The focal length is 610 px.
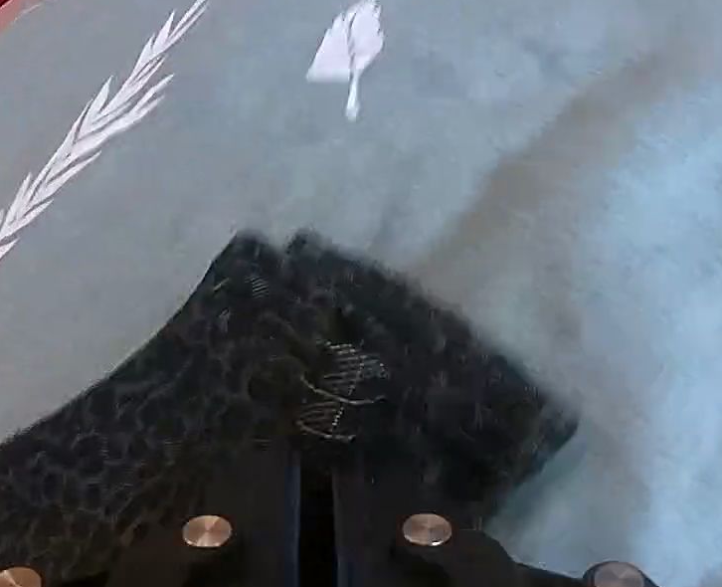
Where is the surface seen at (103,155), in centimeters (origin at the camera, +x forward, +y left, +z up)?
(32.9, 14.9, 7.9)

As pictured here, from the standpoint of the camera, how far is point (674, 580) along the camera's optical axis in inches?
3.93

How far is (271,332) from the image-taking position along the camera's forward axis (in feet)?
0.515

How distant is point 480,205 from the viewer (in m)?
0.190

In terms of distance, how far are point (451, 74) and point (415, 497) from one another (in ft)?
0.649

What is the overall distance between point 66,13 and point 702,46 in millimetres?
566

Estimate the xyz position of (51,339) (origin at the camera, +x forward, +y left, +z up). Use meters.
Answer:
(0.246, 0.135, -0.022)

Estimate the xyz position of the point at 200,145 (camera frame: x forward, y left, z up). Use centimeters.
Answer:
(28.9, 7.8, 7.2)

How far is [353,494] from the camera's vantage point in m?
0.087

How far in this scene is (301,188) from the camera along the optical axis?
9.33 inches

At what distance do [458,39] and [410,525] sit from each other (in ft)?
0.754

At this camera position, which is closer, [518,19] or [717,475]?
[717,475]

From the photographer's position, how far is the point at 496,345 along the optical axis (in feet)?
0.512

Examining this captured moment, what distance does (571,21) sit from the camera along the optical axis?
0.754ft

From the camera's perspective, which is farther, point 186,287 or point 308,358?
point 186,287

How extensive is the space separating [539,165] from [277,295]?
94mm

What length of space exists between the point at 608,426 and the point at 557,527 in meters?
0.025

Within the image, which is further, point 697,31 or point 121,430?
point 697,31

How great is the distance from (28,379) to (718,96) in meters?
0.284

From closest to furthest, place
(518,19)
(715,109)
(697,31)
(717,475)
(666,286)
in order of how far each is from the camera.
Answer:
(717,475)
(666,286)
(715,109)
(697,31)
(518,19)

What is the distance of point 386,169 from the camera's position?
0.727ft

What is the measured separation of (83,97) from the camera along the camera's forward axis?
0.401m

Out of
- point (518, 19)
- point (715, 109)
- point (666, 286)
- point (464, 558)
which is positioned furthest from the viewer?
point (518, 19)
